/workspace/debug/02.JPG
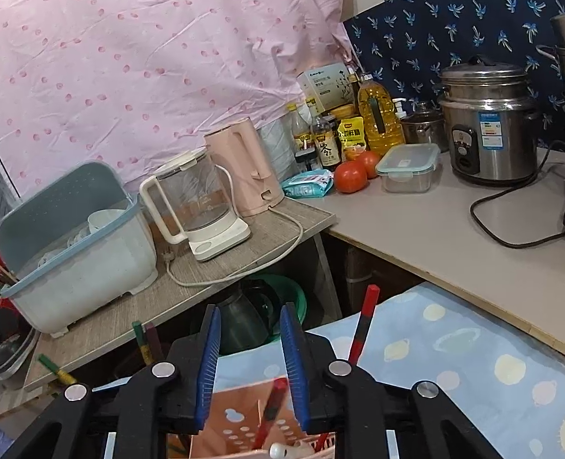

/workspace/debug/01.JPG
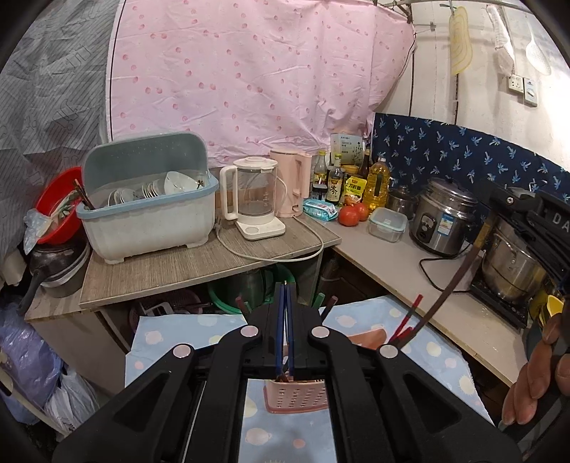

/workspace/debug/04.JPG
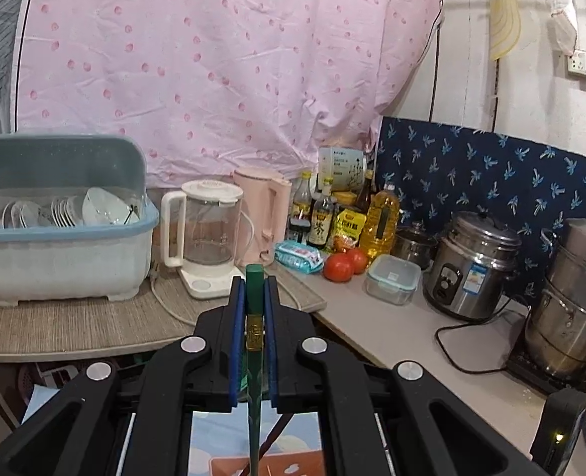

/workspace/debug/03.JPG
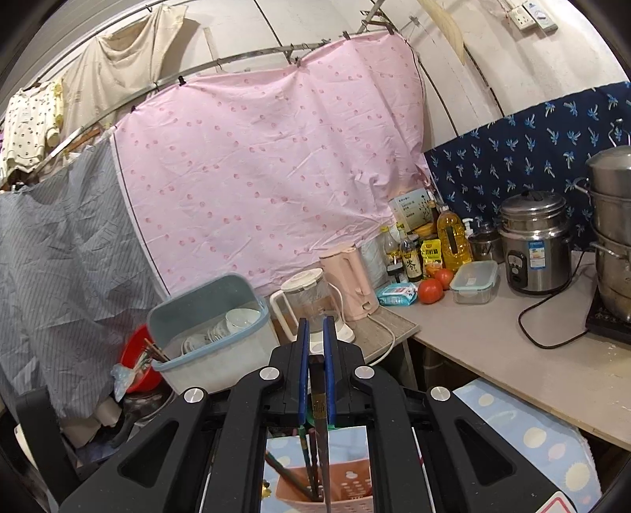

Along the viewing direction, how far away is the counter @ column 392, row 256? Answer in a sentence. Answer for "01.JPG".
The counter @ column 392, row 256 appears at a camera distance of 686 millimeters.
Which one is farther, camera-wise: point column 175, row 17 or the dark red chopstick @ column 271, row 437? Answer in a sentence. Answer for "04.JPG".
Seen from the camera, of point column 175, row 17 and the dark red chopstick @ column 271, row 437 the further one is point column 175, row 17.
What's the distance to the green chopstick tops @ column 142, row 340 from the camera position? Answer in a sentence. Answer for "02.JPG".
The z-distance from the camera to the green chopstick tops @ column 142, row 340 is 189 millimeters.
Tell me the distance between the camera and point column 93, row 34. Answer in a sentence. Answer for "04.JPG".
The z-distance from the camera to point column 93, row 34 is 480 millimeters.
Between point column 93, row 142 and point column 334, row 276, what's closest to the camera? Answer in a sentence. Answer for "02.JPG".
Of point column 93, row 142 and point column 334, row 276, nearest the camera position is point column 93, row 142.
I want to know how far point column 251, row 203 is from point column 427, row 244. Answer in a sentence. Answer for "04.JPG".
The Euclidean distance from point column 251, row 203 to point column 427, row 244 measures 631 millimeters.
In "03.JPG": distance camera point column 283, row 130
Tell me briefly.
Point column 283, row 130 is at a depth of 859 millimeters.
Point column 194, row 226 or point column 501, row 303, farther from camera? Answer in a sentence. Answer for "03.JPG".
For point column 194, row 226 versus point column 501, row 303, the deeper object is point column 194, row 226.
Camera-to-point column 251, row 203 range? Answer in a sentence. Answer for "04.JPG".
Point column 251, row 203 appears at a camera distance of 745 millimeters.
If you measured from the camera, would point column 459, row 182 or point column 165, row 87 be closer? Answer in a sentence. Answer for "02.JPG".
Comparing how far point column 459, row 182 and point column 165, row 87 are from the camera, the nearer is point column 459, row 182.
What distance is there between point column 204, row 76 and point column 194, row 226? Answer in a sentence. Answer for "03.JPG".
The straight-line distance between point column 204, row 76 and point column 194, row 226 is 643 millimeters.
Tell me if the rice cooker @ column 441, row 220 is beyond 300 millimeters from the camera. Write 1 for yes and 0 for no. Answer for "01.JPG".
1
